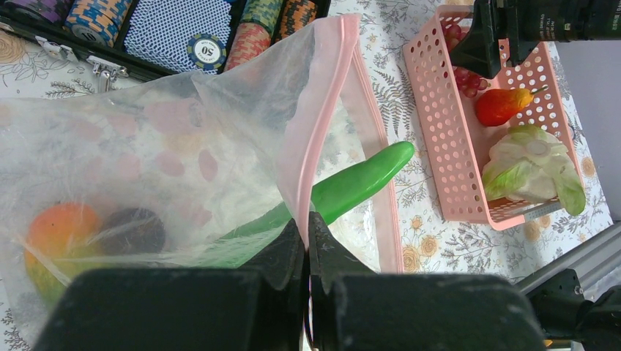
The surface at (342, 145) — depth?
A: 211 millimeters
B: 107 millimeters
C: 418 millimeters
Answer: C
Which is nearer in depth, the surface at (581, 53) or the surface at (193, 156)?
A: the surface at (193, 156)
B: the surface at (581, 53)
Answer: A
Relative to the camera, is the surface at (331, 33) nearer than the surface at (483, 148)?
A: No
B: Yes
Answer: B
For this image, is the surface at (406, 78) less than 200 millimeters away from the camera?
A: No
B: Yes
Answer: A
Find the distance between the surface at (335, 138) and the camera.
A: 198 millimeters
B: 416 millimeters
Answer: B
